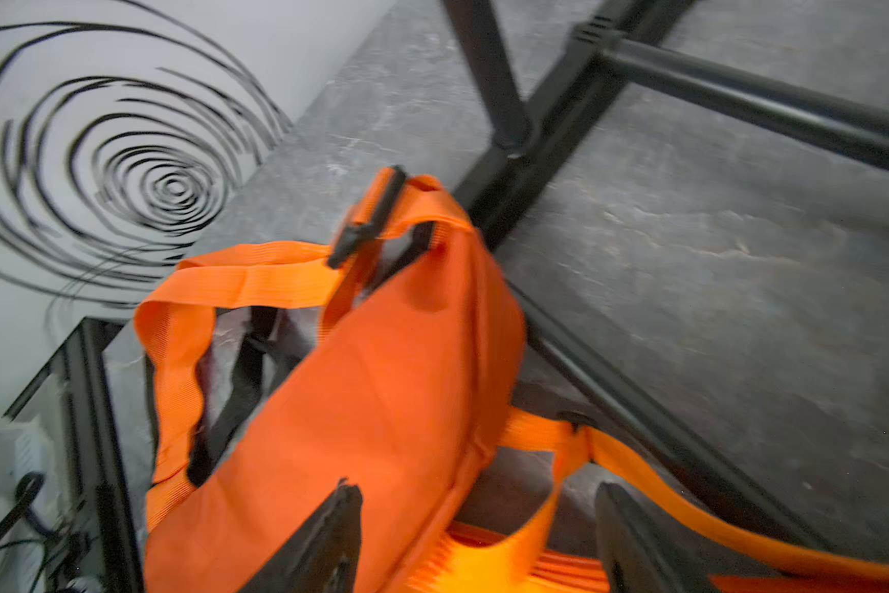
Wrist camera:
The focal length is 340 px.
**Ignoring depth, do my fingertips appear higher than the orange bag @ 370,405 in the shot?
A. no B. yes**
A

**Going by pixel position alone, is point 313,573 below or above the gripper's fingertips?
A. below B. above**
A

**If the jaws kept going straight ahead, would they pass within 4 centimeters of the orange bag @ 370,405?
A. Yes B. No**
B

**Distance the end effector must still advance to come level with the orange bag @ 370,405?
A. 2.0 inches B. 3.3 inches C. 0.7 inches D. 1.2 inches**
A

